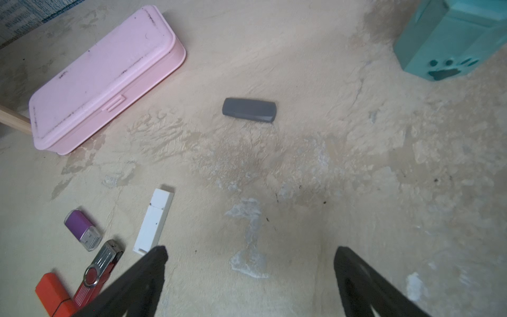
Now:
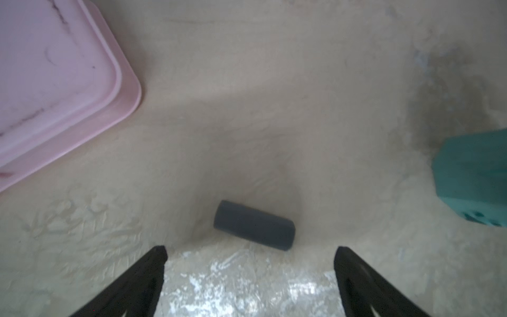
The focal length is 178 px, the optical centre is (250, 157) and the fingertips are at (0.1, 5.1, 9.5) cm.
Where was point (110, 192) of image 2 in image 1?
[168, 107]
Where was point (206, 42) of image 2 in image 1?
[220, 23]
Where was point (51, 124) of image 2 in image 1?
[145, 63]
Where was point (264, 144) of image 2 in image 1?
[255, 65]
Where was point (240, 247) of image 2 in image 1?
[241, 127]
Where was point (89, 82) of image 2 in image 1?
[161, 41]
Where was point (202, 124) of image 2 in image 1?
[218, 63]
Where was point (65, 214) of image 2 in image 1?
[146, 121]
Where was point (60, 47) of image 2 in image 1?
[151, 31]
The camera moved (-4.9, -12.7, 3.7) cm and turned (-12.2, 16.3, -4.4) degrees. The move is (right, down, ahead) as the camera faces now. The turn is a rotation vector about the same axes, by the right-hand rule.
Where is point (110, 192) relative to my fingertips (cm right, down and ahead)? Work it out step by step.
In image 1: (168, 107)
Lens distortion: small
With the camera's turn undone = (168, 107) rotated by (12.2, -16.3, 4.4) degrees = (88, 35)
Shift in y = 35 - 192 = -157 px
Pixels from centre = 35 - 157 = -122 px
Depth = (focal length * move down - pixels from centre * move ahead) / shift = (178 * (-12.7) - (-122) * 3.7) / (-157) = (-2260.6 - (-451.4)) / (-157) = -1809.2 / (-157) = 11.5 cm
Right of the camera ≈ -9.0 cm
Down from the camera ≈ 2.1 cm
From the fingertips = (right, down, depth) - fingertips = (-9.0, 2.1, 11.5) - (0.1, 5.1, 9.5) = (-9.1, -3.0, 2.0) cm
If I closed now, would that point be between the fingertips? no
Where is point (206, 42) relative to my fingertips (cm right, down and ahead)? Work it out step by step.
In image 1: (220, 23)
Lens distortion: small, but non-square pixels can throw off triangulation
Estimated depth ≈ 13.4 cm
Right of the camera ≈ -3.3 cm
Down from the camera ≈ -8.0 cm
From the fingertips = (right, down, depth) - fingertips = (-3.3, -8.0, 13.4) - (0.1, 5.1, 9.5) = (-3.4, -13.1, 3.9) cm
If I closed now, would that point be between the fingertips? no
